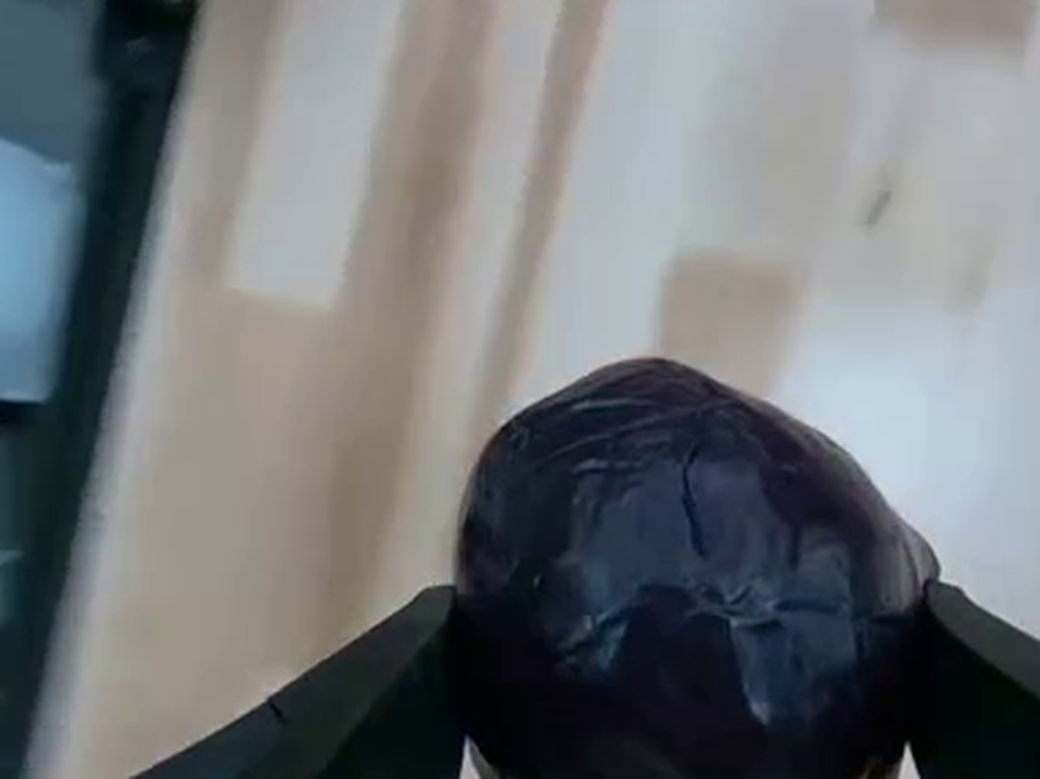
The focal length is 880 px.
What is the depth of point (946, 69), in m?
0.251
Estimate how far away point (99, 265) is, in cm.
24.2
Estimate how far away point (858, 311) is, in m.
0.250
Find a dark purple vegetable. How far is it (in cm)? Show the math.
Pixel: (692, 567)
Edge pixels: (457, 608), (907, 690)
Size in the image = sqrt((907 - 457)**2 + (690 - 608)**2) = 457 px
Physical size ~ 4.8 cm
Distance from the camera = focal length * physical size / size in the image = 880 * 4.8 / 457 = 9.2 cm
